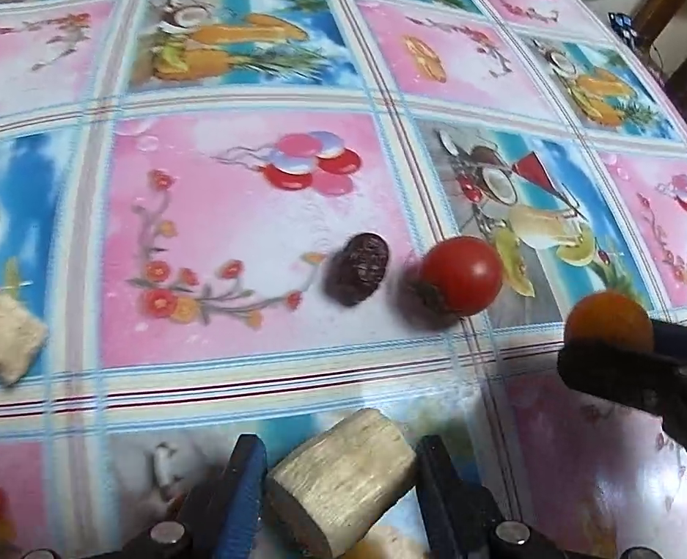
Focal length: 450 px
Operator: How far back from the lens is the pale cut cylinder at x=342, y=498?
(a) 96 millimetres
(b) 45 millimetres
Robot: a
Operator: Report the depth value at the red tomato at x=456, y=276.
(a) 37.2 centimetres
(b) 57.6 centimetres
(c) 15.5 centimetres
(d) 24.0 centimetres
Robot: c
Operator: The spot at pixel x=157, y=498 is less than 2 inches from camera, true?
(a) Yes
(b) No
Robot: b
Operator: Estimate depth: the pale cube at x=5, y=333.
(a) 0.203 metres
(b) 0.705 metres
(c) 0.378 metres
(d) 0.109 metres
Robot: d
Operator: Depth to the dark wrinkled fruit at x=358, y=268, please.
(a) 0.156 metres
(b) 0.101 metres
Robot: a
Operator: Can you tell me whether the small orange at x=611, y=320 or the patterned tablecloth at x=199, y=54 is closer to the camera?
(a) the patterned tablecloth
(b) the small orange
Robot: b
